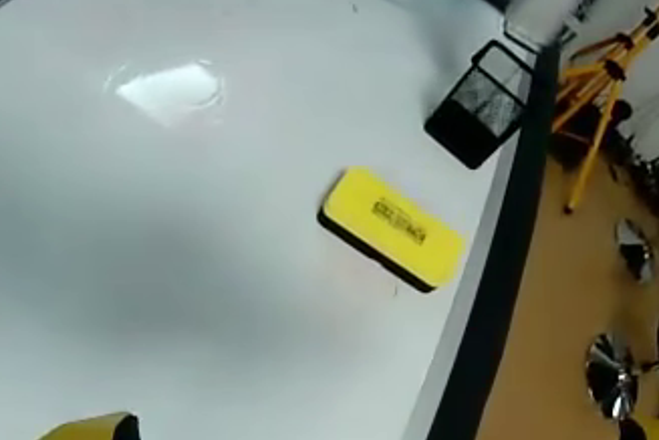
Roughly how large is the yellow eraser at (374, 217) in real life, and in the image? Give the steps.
Physical span ≈ 11.2 cm
Edges: (332, 188), (452, 273)
Apparent span = √((452 - 332)² + (273 - 188)²) = 147 px
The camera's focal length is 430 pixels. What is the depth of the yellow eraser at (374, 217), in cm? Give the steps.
Depth = focal length · physical span / apparent span = 430 · 11.2 / 147 = 32.8 cm
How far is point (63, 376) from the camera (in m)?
0.194
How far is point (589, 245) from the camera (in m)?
1.786
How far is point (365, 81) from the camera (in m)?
0.419
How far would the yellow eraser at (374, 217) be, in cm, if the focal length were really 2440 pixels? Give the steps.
Depth = focal length · physical span / apparent span = 2440 · 11.2 / 147 = 185.9 cm
